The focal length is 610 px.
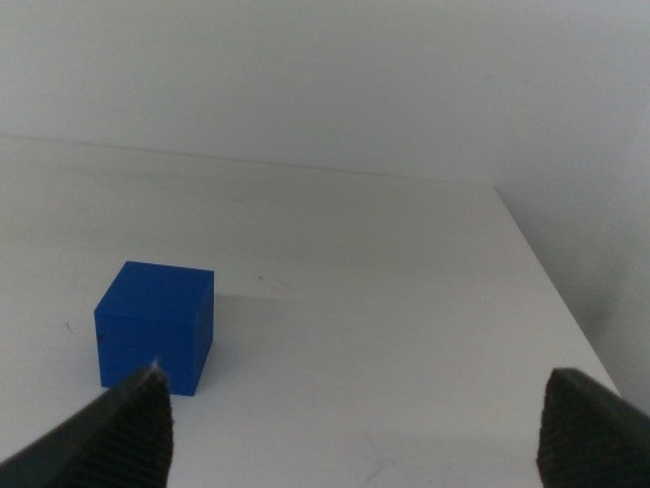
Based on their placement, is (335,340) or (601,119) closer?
(335,340)

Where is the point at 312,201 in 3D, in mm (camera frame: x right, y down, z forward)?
(-12, -41, 588)

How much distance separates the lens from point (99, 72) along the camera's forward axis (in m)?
0.606

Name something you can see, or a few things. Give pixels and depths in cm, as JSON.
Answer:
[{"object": "blue cube", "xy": [155, 327], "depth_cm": 31.7}]

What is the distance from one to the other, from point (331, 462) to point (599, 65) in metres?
0.505

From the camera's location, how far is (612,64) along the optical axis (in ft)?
2.037

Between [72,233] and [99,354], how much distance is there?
181mm

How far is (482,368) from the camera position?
39.9 cm

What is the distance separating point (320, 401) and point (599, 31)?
0.477m

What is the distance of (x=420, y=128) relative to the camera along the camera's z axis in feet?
2.113

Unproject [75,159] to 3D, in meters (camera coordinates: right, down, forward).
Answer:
(-0.243, -0.082, 0.600)

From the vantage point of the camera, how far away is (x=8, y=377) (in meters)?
0.338

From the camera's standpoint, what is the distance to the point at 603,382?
0.393 m

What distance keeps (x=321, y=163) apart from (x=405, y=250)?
0.177 metres

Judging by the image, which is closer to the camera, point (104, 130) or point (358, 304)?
point (358, 304)

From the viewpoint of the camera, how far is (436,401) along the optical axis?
0.364 metres

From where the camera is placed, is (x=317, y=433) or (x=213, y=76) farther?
(x=213, y=76)

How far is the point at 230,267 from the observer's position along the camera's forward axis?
464 mm
